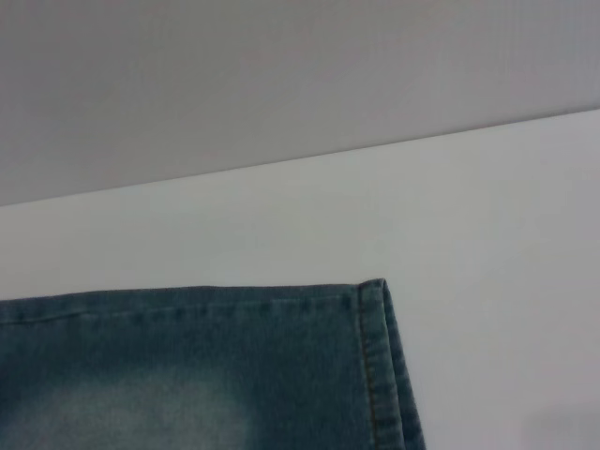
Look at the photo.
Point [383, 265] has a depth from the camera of 382 millimeters.
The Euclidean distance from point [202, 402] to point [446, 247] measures 185 millimeters.
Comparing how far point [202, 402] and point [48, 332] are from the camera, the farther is point [48, 332].
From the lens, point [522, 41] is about 403 millimeters away.
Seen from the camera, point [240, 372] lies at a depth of 343 millimeters.
